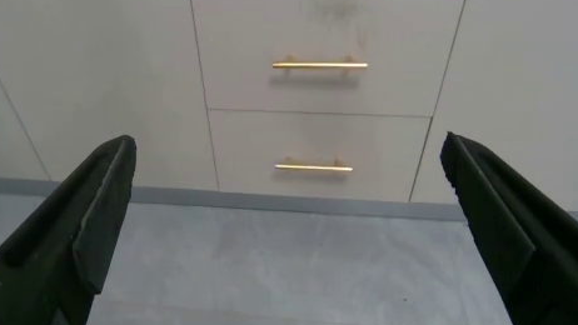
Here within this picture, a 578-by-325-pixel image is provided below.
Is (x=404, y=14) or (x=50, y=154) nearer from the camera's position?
(x=404, y=14)

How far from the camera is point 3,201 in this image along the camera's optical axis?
0.985 metres

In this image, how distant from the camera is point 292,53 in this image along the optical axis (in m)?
0.652

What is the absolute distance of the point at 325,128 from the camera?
740mm

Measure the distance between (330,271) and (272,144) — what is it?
294 mm

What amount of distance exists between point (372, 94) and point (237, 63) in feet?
0.761

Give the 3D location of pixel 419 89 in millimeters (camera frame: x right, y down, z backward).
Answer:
(212, -120, -677)

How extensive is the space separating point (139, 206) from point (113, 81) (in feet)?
1.264

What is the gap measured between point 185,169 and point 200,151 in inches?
2.54

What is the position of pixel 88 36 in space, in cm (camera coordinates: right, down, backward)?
(-33.9, -21.2, -65.6)

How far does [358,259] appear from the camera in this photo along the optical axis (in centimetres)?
87.0

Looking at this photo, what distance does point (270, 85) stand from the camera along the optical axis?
694 mm

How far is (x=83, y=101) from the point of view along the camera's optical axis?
29.40 inches

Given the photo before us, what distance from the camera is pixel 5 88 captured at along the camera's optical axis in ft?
2.425

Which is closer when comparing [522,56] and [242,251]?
[522,56]

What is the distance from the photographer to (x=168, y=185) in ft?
2.880

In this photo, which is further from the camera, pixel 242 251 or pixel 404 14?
pixel 242 251

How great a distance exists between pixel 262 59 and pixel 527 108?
442 millimetres

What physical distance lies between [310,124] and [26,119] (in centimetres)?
57.5

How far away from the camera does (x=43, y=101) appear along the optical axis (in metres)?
0.754

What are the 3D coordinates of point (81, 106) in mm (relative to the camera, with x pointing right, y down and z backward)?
(-400, -107, -754)
